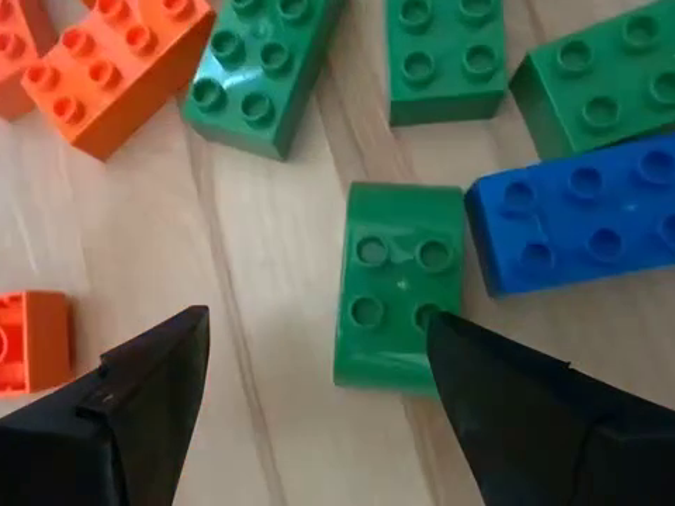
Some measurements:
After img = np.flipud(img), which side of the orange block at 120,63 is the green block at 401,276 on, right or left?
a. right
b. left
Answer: a
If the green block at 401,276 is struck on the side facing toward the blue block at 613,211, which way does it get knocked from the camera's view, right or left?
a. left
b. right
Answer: a
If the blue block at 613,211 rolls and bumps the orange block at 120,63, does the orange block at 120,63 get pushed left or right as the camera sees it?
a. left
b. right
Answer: a
